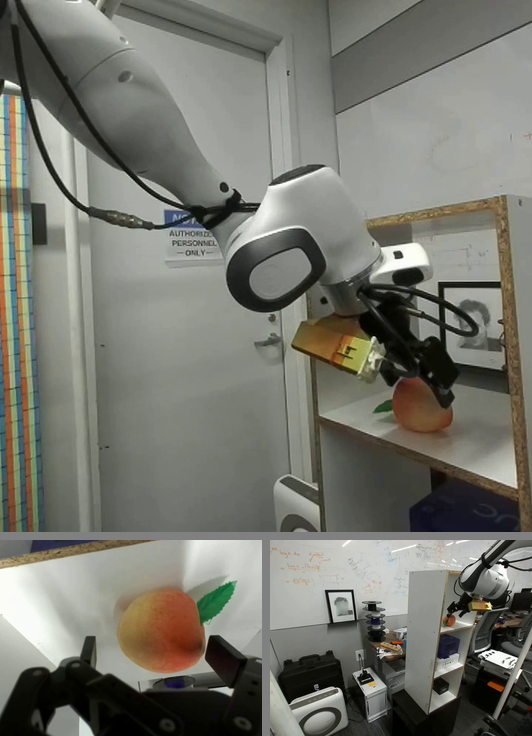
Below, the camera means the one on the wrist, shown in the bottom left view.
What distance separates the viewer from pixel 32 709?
7.8cm

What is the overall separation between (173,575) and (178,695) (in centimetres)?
10.4

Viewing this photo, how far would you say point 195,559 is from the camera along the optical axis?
0.15 metres

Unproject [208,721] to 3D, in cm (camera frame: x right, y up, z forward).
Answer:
(3.0, -3.2, 7.9)

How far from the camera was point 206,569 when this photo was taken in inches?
6.30

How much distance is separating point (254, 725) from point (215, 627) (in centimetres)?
17.0

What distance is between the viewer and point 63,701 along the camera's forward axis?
0.340 feet

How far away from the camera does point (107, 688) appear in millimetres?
85

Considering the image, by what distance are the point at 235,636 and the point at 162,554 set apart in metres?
0.15

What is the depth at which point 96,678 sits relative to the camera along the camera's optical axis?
0.10 meters

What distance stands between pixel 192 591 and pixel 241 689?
4.35 inches

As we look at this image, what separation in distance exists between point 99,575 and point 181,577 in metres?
0.07

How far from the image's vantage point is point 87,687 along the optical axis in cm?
9.1

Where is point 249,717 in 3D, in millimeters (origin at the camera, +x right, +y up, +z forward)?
(41, -28, 73)

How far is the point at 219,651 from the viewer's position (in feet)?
0.47

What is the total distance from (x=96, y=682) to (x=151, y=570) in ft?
0.34

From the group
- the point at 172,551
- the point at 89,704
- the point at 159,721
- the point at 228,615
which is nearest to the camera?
the point at 159,721

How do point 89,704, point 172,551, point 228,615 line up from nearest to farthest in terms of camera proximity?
1. point 89,704
2. point 172,551
3. point 228,615

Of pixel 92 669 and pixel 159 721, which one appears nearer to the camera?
pixel 159 721

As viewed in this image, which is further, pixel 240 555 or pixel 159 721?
pixel 240 555

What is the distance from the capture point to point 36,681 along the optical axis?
94 millimetres

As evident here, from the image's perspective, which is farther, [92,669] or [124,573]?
[124,573]

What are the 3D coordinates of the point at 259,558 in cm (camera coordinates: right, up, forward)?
(9.4, 5.9, 15.5)
